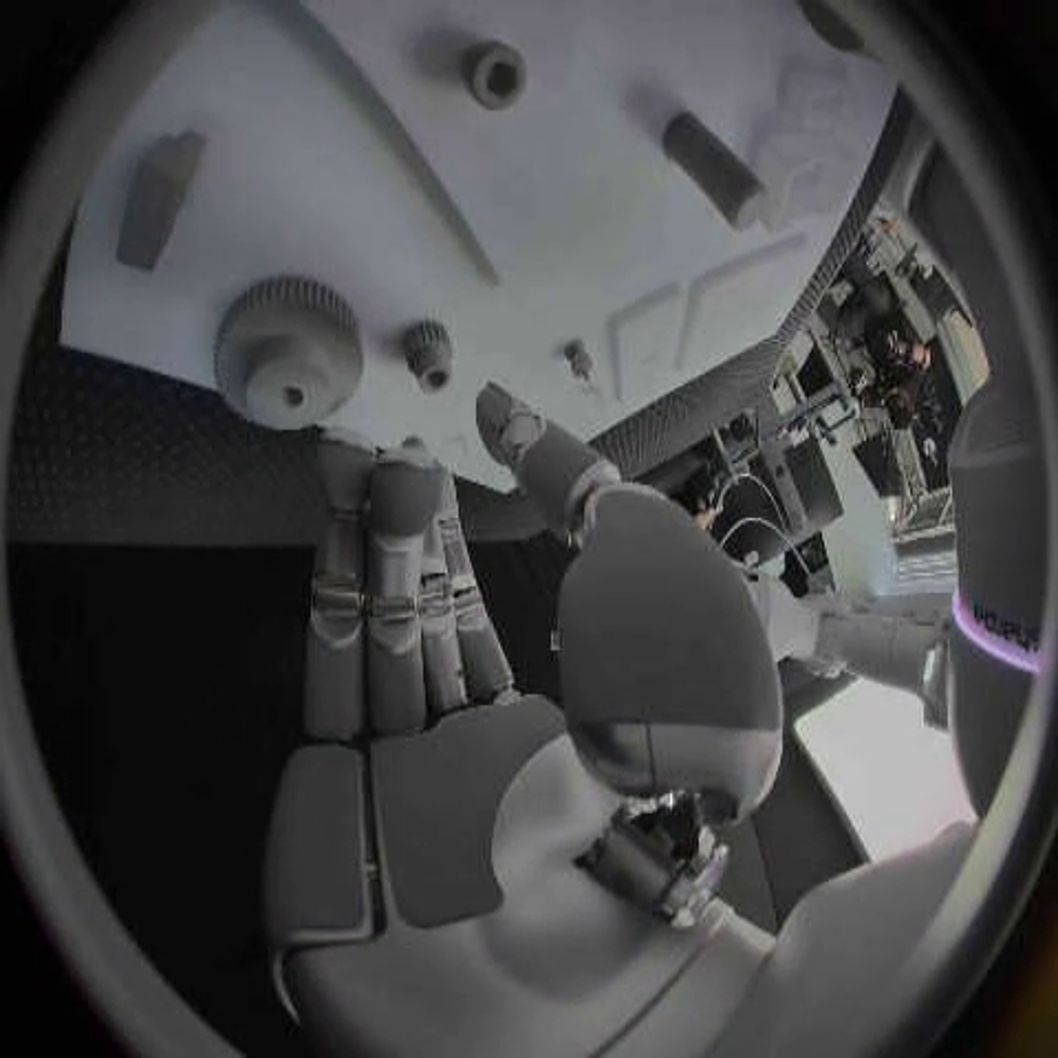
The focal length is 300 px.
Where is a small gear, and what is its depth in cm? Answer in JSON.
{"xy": [424, 351], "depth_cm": 11.6}
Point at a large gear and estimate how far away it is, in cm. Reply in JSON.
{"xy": [287, 351], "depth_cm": 7.6}
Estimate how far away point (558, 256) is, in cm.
10.9
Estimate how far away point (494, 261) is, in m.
0.099
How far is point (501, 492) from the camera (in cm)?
37.0
